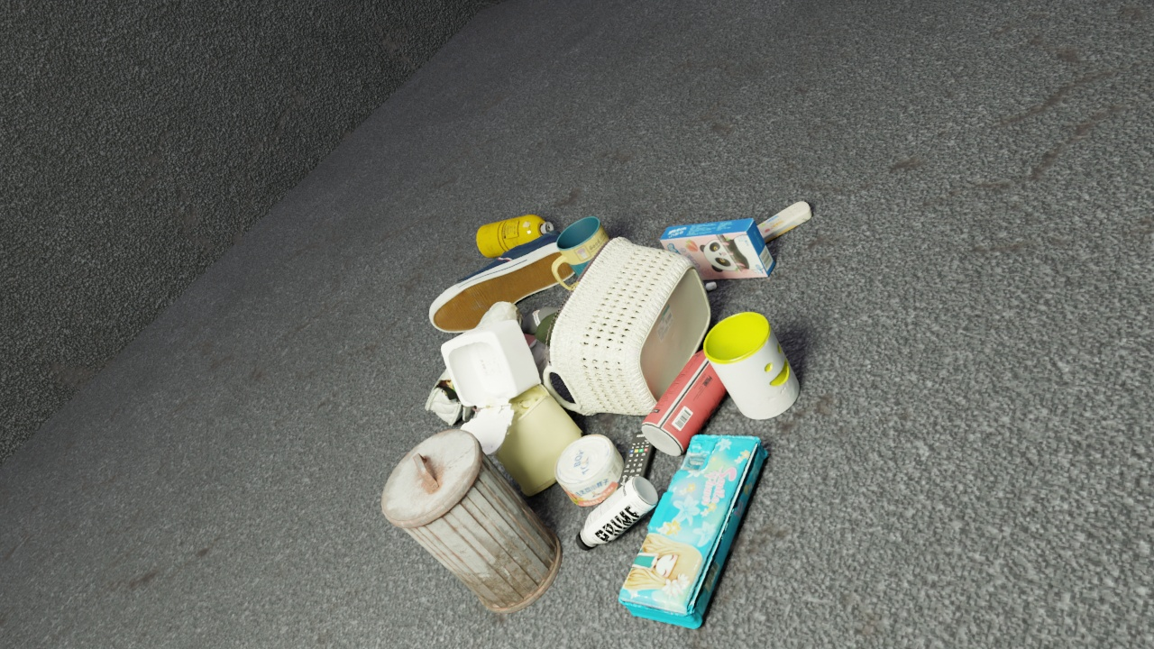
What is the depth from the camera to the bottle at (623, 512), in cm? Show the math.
Edge pixels: (578, 545), (653, 486)
Actual size across the view ~ 11.1 cm
Size in pixels = sqrt((653 - 578)**2 + (545 - 486)**2) = 95 px
Focal length ~ 830 px
Distance = focal length * actual size / size in pixels = 830 * 11.1 / 95 = 97.0 cm
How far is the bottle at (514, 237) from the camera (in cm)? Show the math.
Edge pixels: (478, 249), (542, 218)
Actual size across the view ~ 14.2 cm
Size in pixels = sqrt((542 - 478)**2 + (249 - 218)**2) = 71 px
Distance = focal length * actual size / size in pixels = 830 * 14.2 / 71 = 166.0 cm
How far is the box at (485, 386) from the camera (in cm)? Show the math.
Edge pixels: (466, 332), (497, 451)
Actual size across the view ~ 15.8 cm
Size in pixels = sqrt((497 - 466)**2 + (451 - 332)**2) = 123 px
Distance = focal length * actual size / size in pixels = 830 * 15.8 / 123 = 106.6 cm
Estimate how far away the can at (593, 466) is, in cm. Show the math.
Edge pixels: (563, 489), (616, 447)
Actual size across the view ~ 8.7 cm
Size in pixels = sqrt((616 - 563)**2 + (489 - 447)**2) = 68 px
Distance = focal length * actual size / size in pixels = 830 * 8.7 / 68 = 106.2 cm
